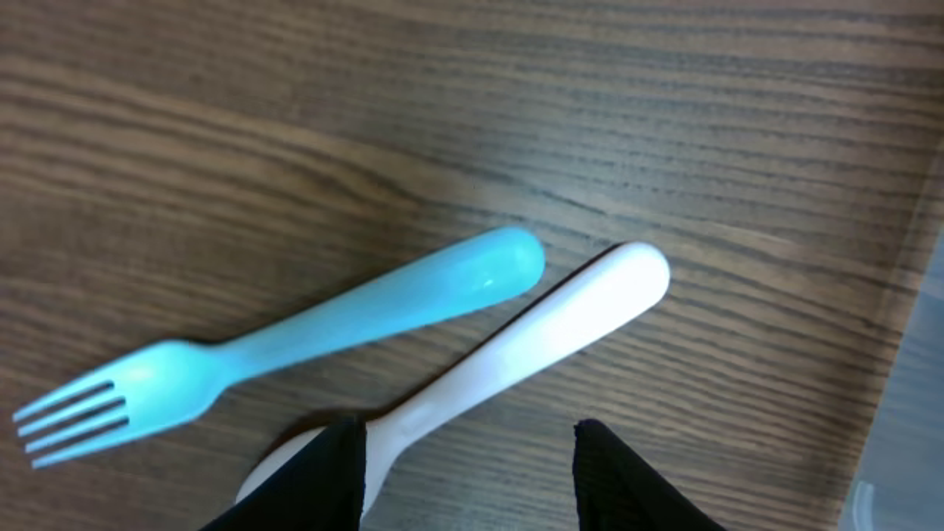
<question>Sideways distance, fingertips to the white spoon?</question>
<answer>Right by 4.5 centimeters</answer>
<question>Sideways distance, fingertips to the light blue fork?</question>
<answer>Left by 9.3 centimeters</answer>
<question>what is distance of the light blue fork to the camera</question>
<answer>Around 14.3 centimeters</answer>
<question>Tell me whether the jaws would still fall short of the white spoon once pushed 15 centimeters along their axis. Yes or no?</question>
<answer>No</answer>
